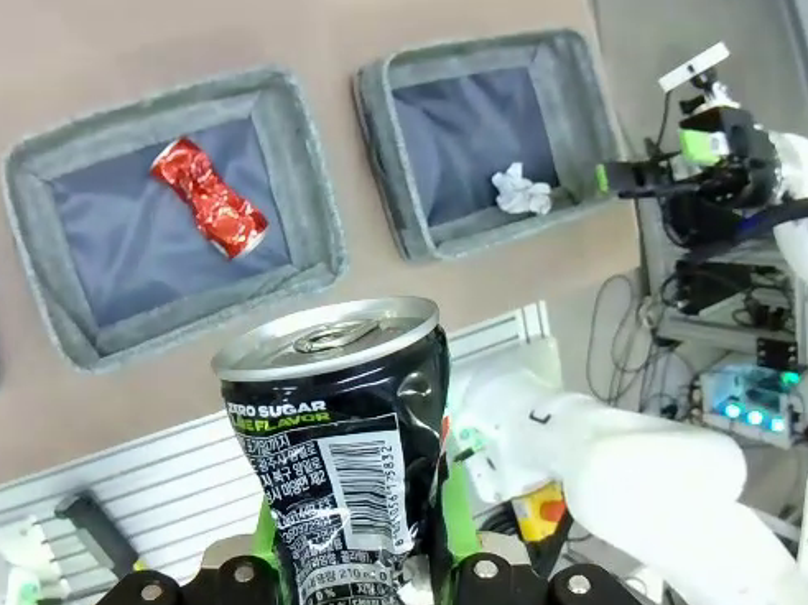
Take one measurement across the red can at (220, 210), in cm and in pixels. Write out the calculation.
Physical span ~ 12.7 cm
Endpoints: (164, 149), (254, 247)
Span in pixels = sqrt((254 - 164)**2 + (247 - 149)**2) = 133 px
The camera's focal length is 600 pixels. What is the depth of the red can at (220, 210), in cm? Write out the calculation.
Depth = focal length * physical span / span in pixels = 600 * 12.7 / 133 = 57.3 cm
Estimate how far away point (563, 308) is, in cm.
180.7
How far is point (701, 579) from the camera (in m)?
0.451
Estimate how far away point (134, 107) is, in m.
0.481
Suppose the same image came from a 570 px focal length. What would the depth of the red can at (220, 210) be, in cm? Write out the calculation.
Depth = focal length * physical span / span in pixels = 570 * 12.7 / 133 = 54.4 cm
